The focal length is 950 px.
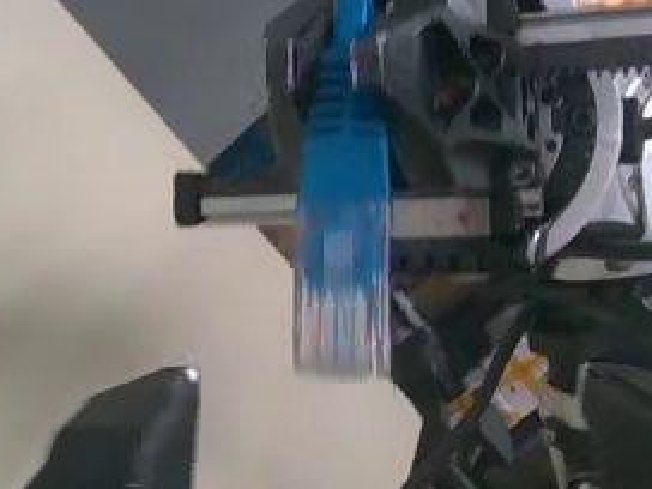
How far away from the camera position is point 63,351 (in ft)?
1.163

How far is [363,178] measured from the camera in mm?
112

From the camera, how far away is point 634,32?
16.0 centimetres

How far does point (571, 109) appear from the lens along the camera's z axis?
0.188 meters

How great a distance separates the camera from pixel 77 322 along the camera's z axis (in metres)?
0.376

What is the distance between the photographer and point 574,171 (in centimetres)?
18.8

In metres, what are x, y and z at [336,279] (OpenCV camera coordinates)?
(0.001, 0.004, 0.104)

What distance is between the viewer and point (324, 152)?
0.382 feet

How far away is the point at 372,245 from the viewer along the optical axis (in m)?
0.105

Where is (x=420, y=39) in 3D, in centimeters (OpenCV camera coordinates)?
(1.4, -3.0, 14.3)

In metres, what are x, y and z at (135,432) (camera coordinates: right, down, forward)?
(-0.016, 0.016, 0.079)

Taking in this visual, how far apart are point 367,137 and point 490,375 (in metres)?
0.194

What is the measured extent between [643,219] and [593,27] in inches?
4.29

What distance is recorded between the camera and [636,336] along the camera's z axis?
0.891 ft
